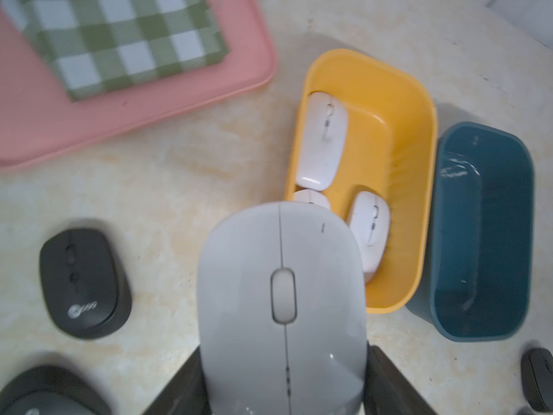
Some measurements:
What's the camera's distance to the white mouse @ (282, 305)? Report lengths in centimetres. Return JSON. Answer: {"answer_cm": 6.6}
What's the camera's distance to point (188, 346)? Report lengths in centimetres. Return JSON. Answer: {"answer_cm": 24.1}
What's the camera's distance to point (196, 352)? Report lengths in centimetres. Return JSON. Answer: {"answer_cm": 6.9}
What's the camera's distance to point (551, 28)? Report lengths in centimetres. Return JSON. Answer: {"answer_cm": 39.7}
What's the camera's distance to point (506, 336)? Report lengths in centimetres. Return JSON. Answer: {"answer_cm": 27.4}
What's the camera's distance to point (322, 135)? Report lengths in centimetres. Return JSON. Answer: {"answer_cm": 26.3}
